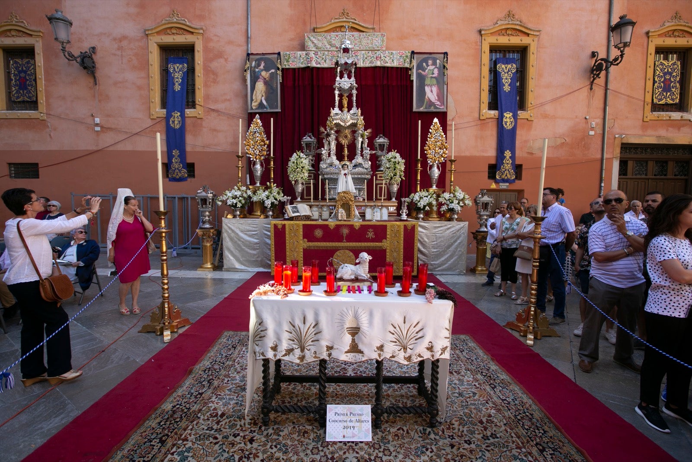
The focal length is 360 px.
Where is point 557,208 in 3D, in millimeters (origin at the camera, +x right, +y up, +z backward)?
(2763, 288, -4645)

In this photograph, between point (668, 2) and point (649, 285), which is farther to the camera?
point (668, 2)

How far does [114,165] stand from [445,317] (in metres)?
10.9

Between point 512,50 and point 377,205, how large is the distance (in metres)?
6.60

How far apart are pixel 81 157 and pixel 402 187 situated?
9164 mm

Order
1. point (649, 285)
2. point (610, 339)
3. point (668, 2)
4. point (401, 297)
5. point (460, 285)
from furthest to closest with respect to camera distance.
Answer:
1. point (668, 2)
2. point (460, 285)
3. point (610, 339)
4. point (649, 285)
5. point (401, 297)

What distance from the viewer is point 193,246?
10039 mm

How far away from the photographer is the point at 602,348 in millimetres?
4020

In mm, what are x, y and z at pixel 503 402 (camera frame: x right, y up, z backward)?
(1287, -1402, -2914)

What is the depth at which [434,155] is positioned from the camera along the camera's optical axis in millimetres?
8258

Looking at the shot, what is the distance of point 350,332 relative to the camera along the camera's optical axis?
2484 millimetres

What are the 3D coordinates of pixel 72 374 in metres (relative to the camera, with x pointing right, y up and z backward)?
(-2.45, -1.29, -3.20)

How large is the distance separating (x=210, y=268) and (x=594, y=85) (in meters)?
11.0

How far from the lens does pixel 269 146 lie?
9.60m

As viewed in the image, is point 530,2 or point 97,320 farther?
point 530,2

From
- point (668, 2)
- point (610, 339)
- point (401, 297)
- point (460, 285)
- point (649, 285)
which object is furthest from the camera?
point (668, 2)

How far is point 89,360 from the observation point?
361 centimetres

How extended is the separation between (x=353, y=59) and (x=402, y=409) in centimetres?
699

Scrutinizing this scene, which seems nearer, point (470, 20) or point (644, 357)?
point (644, 357)

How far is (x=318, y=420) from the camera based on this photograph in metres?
2.59

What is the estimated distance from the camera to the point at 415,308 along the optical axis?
8.07 feet

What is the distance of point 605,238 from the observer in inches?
136

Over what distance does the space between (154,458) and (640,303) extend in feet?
13.8
